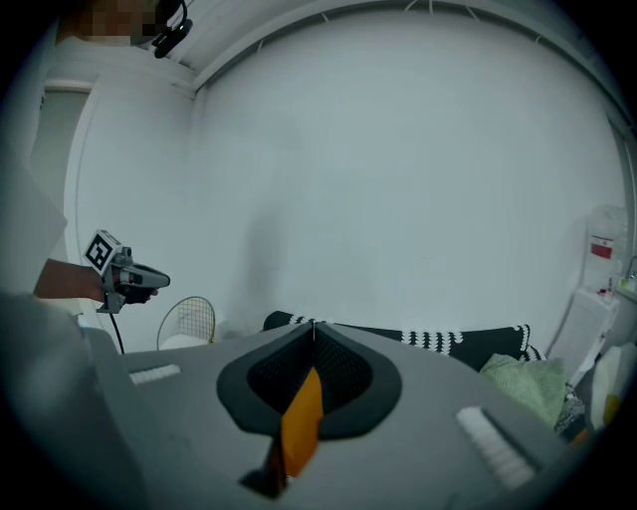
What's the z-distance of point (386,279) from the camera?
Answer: 66.9 centimetres
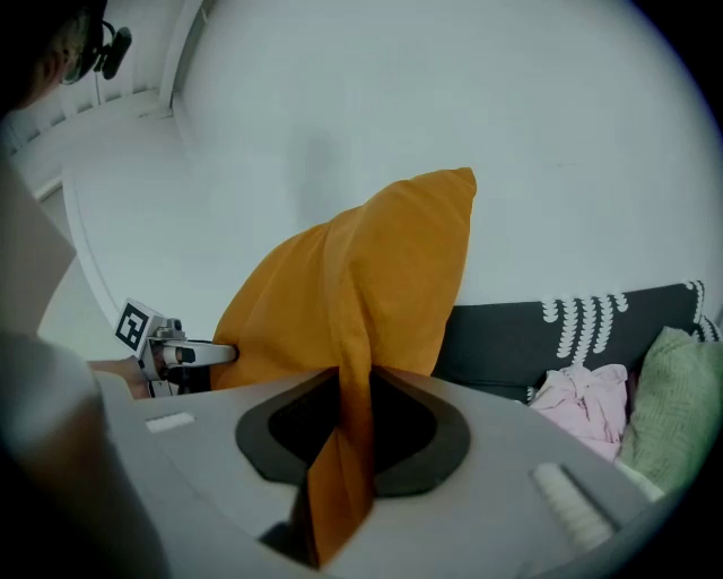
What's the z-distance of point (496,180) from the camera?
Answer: 31.7 centimetres
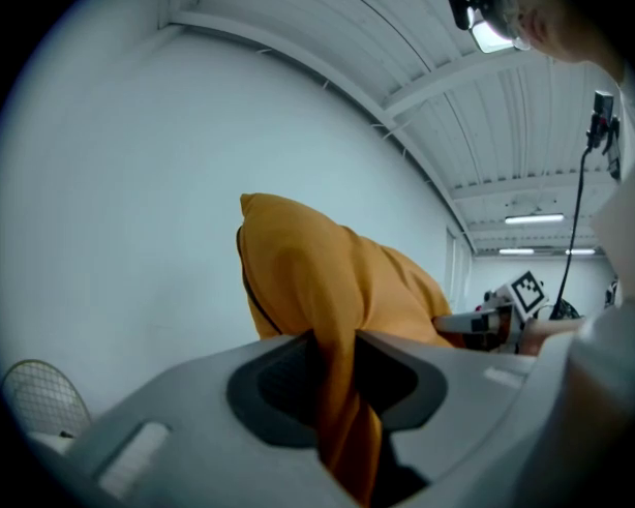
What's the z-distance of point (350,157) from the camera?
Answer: 113.0 centimetres
